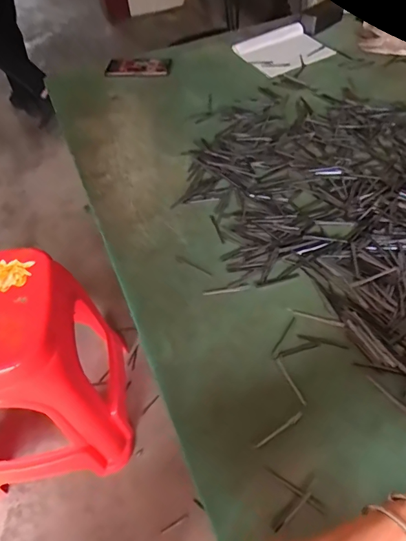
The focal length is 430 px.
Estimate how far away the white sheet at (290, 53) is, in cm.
105.4
